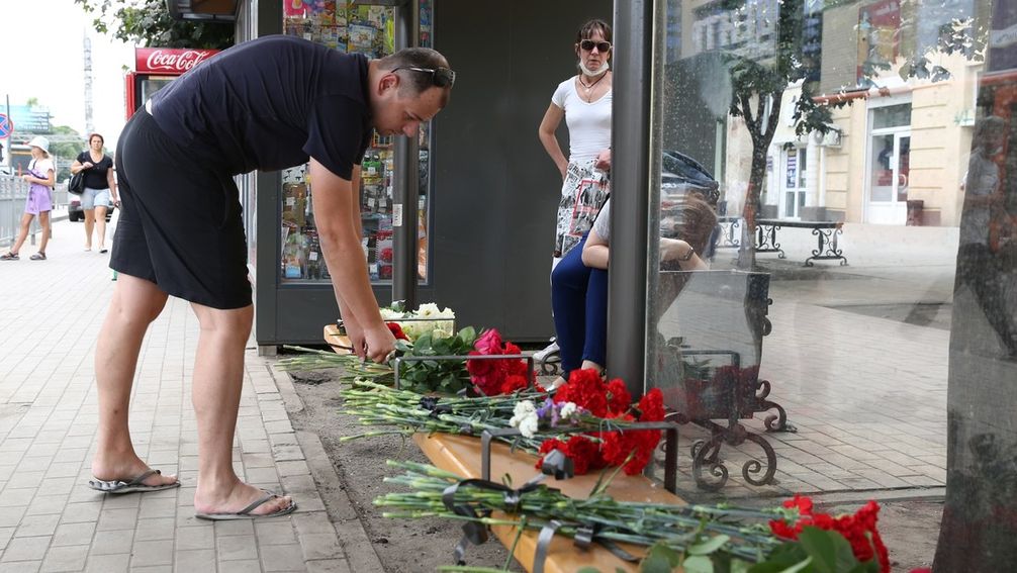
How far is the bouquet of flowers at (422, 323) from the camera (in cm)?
515.6
